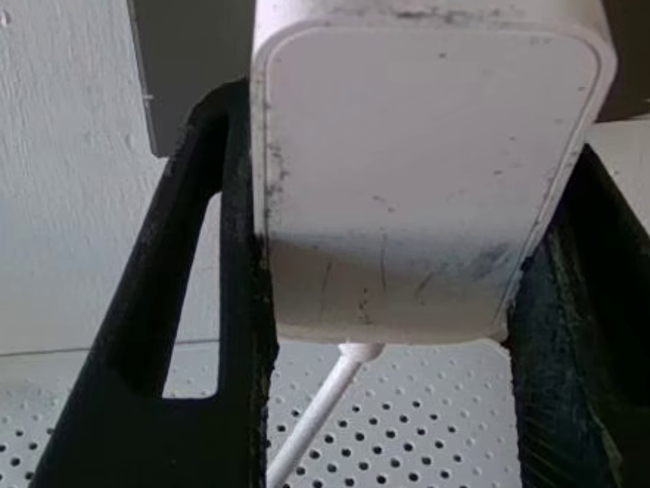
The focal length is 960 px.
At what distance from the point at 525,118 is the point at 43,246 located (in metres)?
0.131

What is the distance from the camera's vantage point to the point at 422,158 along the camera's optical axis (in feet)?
0.305

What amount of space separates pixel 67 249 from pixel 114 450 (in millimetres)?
124

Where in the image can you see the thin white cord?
(316, 413)

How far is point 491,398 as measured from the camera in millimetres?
218

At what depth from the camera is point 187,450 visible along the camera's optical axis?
0.258 ft

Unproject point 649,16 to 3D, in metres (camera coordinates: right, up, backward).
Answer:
(0.051, 0.036, -0.151)

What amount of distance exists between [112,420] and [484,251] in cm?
4.5

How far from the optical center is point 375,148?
92mm

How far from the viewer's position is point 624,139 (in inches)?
7.31

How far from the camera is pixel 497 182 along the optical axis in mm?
96

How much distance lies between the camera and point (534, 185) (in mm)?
96

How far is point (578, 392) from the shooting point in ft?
0.278

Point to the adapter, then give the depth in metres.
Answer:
(419, 40), 0.081 metres

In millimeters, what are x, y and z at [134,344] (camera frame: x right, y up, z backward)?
(-17, -9, -87)

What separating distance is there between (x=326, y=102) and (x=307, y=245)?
2.2cm
